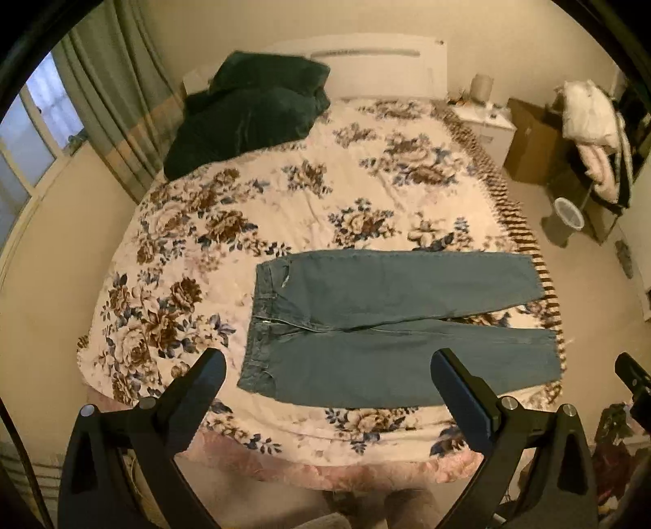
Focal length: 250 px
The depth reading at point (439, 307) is 59.5 centimetres.
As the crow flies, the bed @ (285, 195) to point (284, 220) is 12.5 centimetres.
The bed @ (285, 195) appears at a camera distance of 87.5 centimetres.
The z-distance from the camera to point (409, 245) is 70.6 centimetres.
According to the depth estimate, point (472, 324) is 56.1 centimetres from the camera.
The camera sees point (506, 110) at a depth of 119.9 centimetres.
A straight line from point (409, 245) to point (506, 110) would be 166.5 centimetres long.
